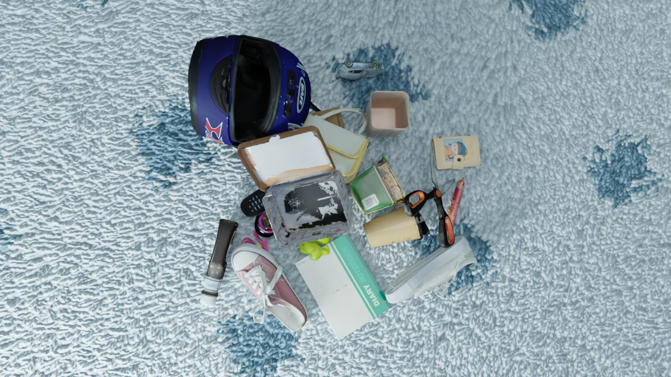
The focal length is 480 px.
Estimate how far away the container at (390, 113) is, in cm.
114.8
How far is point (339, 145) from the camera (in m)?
1.083
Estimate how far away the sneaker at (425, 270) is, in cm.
112.9
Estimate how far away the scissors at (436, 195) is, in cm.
111.9
